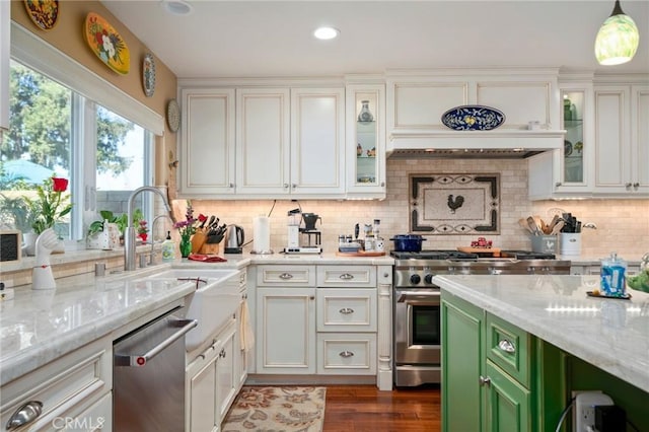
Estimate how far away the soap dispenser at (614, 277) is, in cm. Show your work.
Endpoints: (613, 253), (613, 297)
Physical size ~ 15.0 cm
Size in pixels = 297 - 253 = 44 px
Focal length ~ 400 px
Depth = focal length * physical size / size in pixels = 400 * 15.0 / 44 = 136.4 cm
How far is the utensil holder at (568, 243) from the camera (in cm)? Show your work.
Endpoints: (570, 233), (570, 256)
Physical size ~ 19.5 cm
Size in pixels = 256 - 233 = 23 px
Depth = focal length * physical size / size in pixels = 400 * 19.5 / 23 = 339.1 cm
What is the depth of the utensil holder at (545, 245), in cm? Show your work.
Endpoints: (530, 244), (558, 244)
Physical size ~ 22.7 cm
Size in pixels = 558 - 530 = 28 px
Depth = focal length * physical size / size in pixels = 400 * 22.7 / 28 = 324.3 cm
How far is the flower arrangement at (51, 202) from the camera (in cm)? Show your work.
Endpoints: (24, 201), (68, 180)
Physical size ~ 21.1 cm
Size in pixels = sqrt((68 - 24)**2 + (201 - 180)**2) = 49 px
Depth = focal length * physical size / size in pixels = 400 * 21.1 / 49 = 172.2 cm
